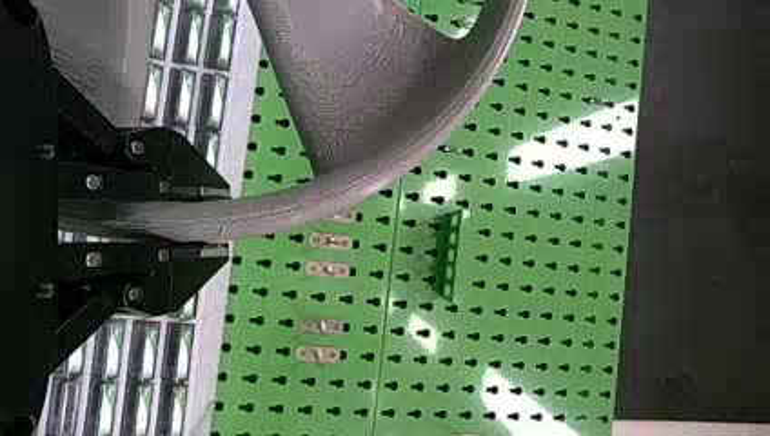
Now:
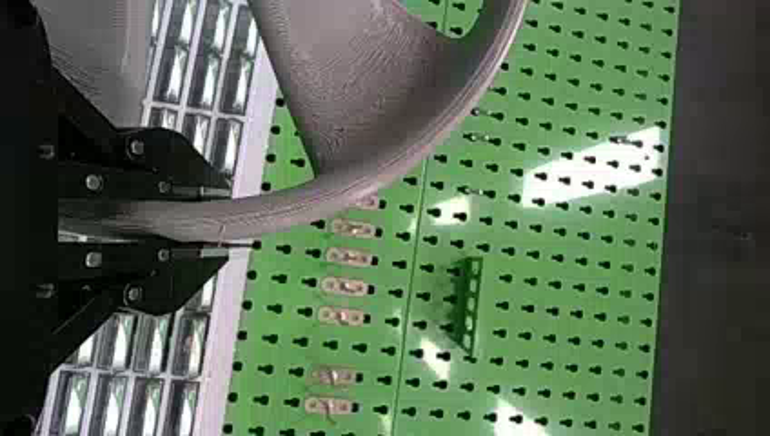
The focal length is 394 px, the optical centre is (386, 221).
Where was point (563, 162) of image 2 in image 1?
[539, 124]
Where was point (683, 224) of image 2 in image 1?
[653, 182]
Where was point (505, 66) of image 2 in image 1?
hidden
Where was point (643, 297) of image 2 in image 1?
[614, 249]
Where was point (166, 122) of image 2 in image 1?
[152, 79]
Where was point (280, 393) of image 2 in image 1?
[272, 342]
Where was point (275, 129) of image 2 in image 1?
[259, 91]
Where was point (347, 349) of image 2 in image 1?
[334, 301]
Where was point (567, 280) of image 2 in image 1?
[542, 234]
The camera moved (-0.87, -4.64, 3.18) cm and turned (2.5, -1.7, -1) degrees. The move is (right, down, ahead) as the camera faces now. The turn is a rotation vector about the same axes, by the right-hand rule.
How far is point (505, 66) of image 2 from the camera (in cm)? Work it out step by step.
Same point in image 1: hidden, so can't triangulate
Depth by eye ~ 74.9 cm
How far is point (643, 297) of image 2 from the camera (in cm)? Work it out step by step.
Same point in image 1: (614, 249)
Lens distortion: small
Corrected for the turn = (614, 249) rotated by (-2.5, 1.7, 1) degrees = (630, 271)
Disparity in y = 271 - 297 = -26 px
Pixels from centre = 271 - 221 = 50 px
Depth = (focal length * move down - pixels from centre * move ahead) / disparity = (394 * (-4.64) - 50 * 3.18) / (-26) = (-1828.16 - 159) / (-26) = -1987.16 / (-26) = 76.4 cm
